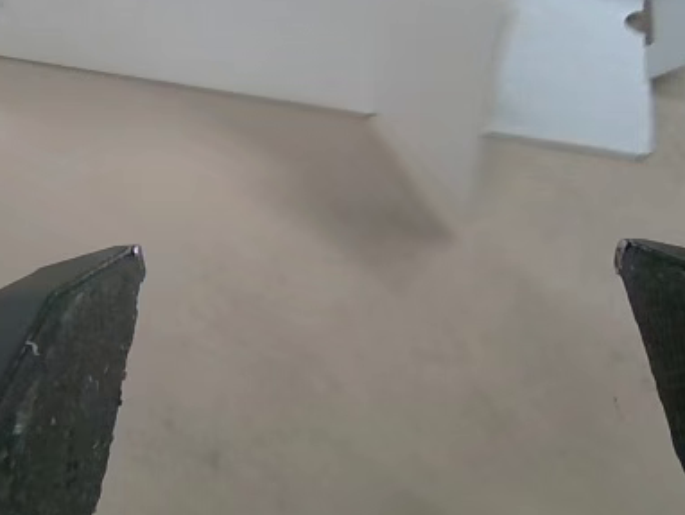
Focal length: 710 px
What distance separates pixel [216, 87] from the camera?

Approximately 8.1 inches

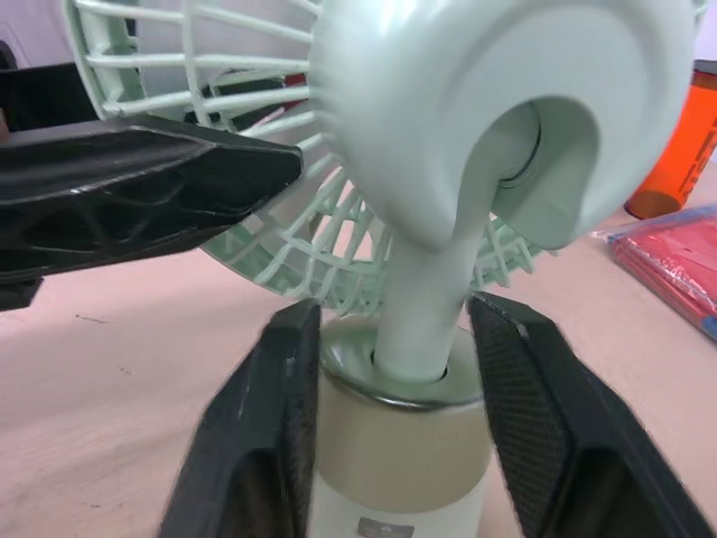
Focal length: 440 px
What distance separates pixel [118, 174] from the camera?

Approximately 2.9 inches

